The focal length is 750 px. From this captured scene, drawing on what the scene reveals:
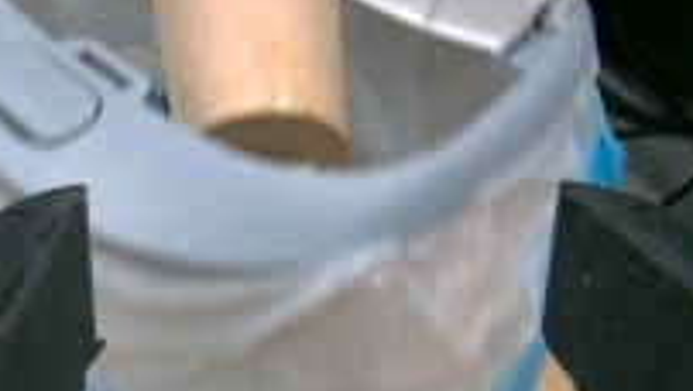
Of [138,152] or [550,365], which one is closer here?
[138,152]

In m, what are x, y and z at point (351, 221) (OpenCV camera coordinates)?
(0.001, 0.006, 0.170)

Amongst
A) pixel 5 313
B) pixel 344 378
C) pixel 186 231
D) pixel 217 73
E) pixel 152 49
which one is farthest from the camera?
pixel 152 49

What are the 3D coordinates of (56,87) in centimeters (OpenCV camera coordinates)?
(-7.2, -2.7, 17.9)

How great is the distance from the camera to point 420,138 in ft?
1.134

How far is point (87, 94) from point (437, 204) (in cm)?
9.0

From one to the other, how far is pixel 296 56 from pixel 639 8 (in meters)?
1.761

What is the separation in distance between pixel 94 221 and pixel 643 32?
182.7cm

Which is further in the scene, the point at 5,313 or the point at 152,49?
the point at 152,49

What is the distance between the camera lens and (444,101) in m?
0.324

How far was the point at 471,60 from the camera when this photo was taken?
29.5 cm

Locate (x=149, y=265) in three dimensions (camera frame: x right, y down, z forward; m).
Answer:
(-0.044, 0.016, 0.161)

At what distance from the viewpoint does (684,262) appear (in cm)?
8.1

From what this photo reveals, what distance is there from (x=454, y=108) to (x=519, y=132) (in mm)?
118

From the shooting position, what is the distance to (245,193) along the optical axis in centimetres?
16.7

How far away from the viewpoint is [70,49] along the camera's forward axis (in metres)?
0.196

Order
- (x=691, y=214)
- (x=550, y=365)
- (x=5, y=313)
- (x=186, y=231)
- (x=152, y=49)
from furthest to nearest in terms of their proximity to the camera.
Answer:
1. (x=691, y=214)
2. (x=550, y=365)
3. (x=152, y=49)
4. (x=186, y=231)
5. (x=5, y=313)

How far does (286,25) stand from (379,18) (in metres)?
0.109

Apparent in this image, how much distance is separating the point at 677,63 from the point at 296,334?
1755 millimetres

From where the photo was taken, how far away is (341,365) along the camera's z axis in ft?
0.599

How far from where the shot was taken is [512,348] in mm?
201

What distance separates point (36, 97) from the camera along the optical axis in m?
0.176

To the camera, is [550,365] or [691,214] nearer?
[550,365]
